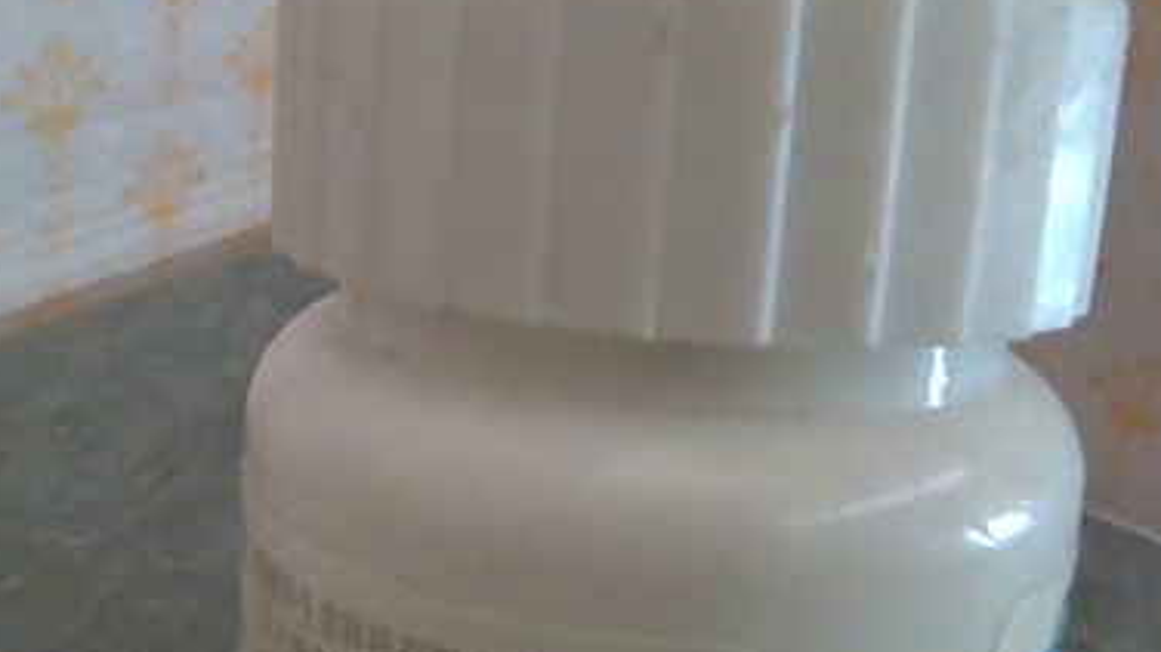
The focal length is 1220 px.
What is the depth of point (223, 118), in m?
0.669
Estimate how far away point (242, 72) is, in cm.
66.9
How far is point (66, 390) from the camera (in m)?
0.516
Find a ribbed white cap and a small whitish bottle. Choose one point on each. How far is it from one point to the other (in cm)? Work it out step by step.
Ribbed white cap: at (674, 125), depth ≈ 4.4 cm
Small whitish bottle: at (662, 477), depth ≈ 4.7 cm
Difference in the image plane ≈ 1.3 cm
Depth difference = 4.7 - 4.4 = 0.3 cm
Straight-line distance = √(difference in the image plane² + depth difference²) = √(1.3² + 0.3²) = 1.3 cm
